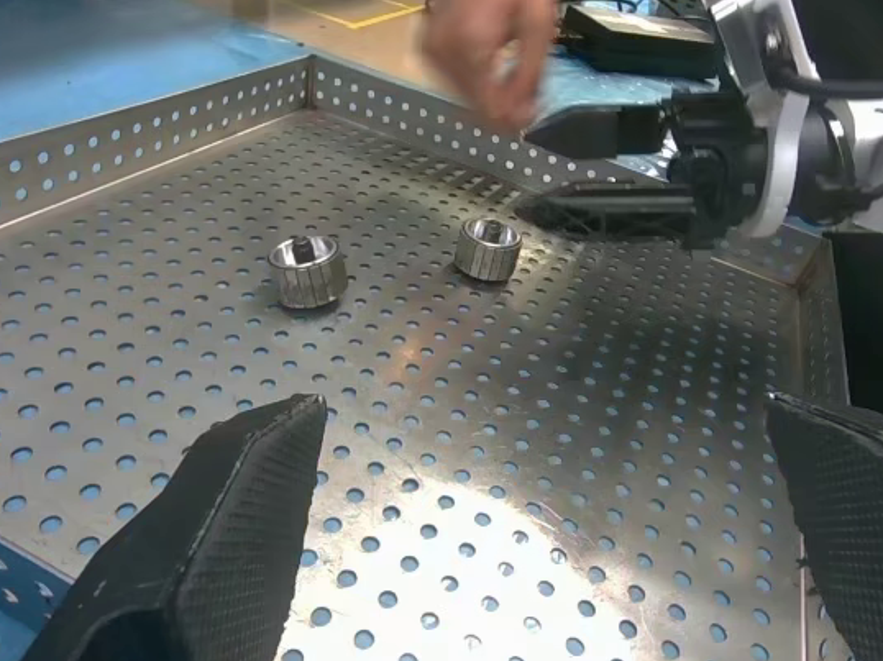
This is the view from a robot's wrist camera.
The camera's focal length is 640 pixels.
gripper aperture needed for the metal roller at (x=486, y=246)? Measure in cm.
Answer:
3
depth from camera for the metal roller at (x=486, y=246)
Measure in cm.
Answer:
34
